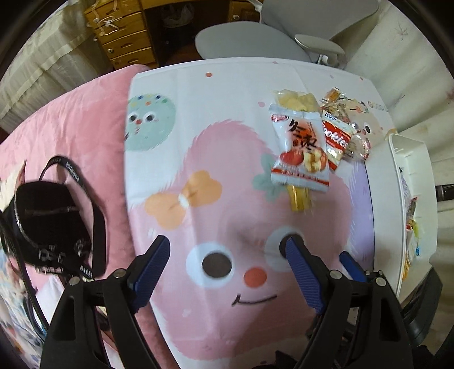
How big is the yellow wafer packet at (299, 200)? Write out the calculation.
Actual size: about 3.6 cm
Endpoints: (297, 186), (301, 211)
Size in pixels = sqrt((301 - 297)^2 + (211 - 186)^2) = 25 px
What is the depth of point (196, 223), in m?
0.24
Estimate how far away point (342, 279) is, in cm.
6.7
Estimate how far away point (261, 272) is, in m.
0.23
